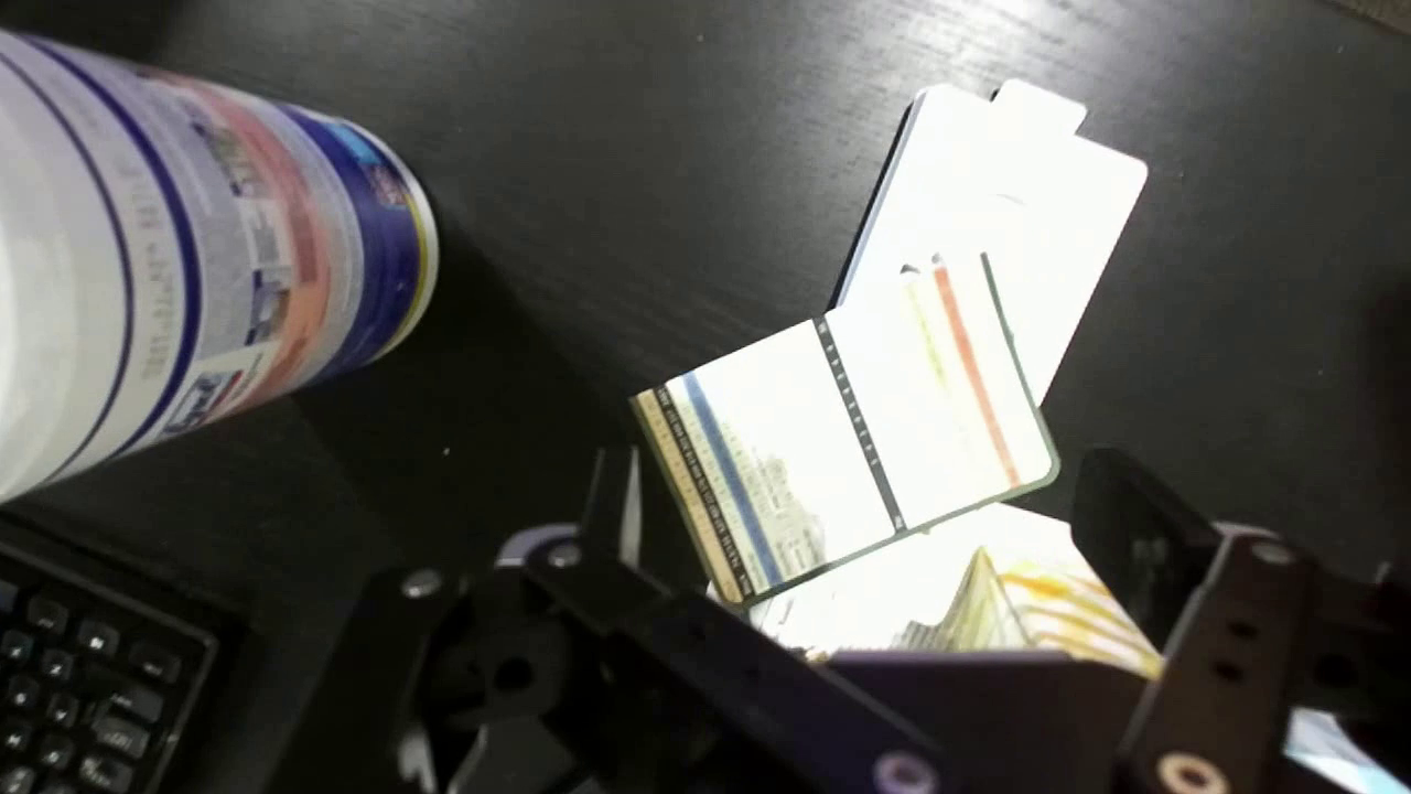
The jar: which way does the striped booklet have to move to get there, right or left?

Left.

Judging by the image, which way, down or up, should the striped booklet go to reach the jar?

Up.

Is the gripper opening of 0.04m too narrow to fit around the striped booklet?

Yes.

In camera depth, does carrying the jar to the striped booklet take it farther from the lens or closer to the lens?

Farther.

